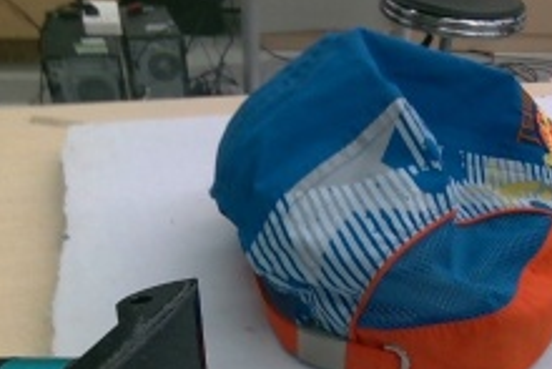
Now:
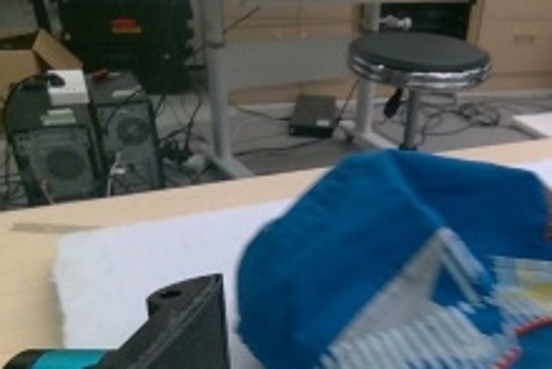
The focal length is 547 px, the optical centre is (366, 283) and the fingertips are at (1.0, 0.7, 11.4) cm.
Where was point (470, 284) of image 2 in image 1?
[419, 150]
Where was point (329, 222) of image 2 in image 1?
[298, 89]
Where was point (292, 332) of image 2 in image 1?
[253, 183]
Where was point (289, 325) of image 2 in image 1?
[252, 176]
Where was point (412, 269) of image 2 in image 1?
[367, 133]
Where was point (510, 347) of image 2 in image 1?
[448, 206]
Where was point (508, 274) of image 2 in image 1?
[476, 171]
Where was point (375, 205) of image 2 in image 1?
[340, 74]
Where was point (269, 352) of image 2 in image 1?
[234, 204]
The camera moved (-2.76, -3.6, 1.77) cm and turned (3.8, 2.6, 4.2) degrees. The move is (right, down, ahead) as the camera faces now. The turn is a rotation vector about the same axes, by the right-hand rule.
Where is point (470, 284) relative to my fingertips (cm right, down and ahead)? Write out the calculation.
Same point in image 1: (419, 150)
Lens distortion: small
Without the rotation = (419, 150) rotated by (-3.8, -2.6, -4.2) degrees = (385, 186)
Disparity in y = 186 - 284 = -98 px
Pixels from centre = 186 - 283 = -97 px
Depth = (focal length * move down - pixels from centre * move ahead) / disparity = (547 * (-3.6) - (-97) * 1.77) / (-98) = (-1969.2 - (-171.69)) / (-98) = -1797.51 / (-98) = 18.3 cm
Right of the camera = (x - centre x) * depth / focal length = (470 - 366) * 18.3 / 547 = 3.5 cm
Down from the camera = (y - centre y) * depth / focal length = (284 - 283) * 18.3 / 547 = 0.0 cm
From the fingertips = (right, down, depth) - fingertips = (3.5, 0.0, 18.3) - (1.0, 0.7, 11.4) = (2.5, -0.7, 6.9) cm
Between the fingers? no
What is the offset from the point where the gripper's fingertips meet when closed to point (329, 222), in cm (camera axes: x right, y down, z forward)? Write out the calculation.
Same point in image 1: (298, 89)
Lens distortion: small
Without the rotation = (298, 89) rotated by (-3.8, -2.6, -4.2) degrees = (262, 134)
Disparity in y = 134 - 222 = -88 px
Pixels from centre = 134 - 283 = -149 px
Depth = (focal length * move down - pixels from centre * move ahead) / disparity = (547 * (-3.6) - (-149) * 1.77) / (-88) = (-1969.2 - (-263.73)) / (-88) = -1705.47 / (-88) = 19.4 cm
Right of the camera = (x - centre x) * depth / focal length = (329 - 366) * 19.4 / 547 = -1.3 cm
Down from the camera = (y - centre y) * depth / focal length = (222 - 283) * 19.4 / 547 = -2.2 cm
From the fingertips = (right, down, depth) - fingertips = (-1.3, -2.2, 19.4) - (1.0, 0.7, 11.4) = (-2.3, -2.9, 8.0) cm
Between the fingers? no
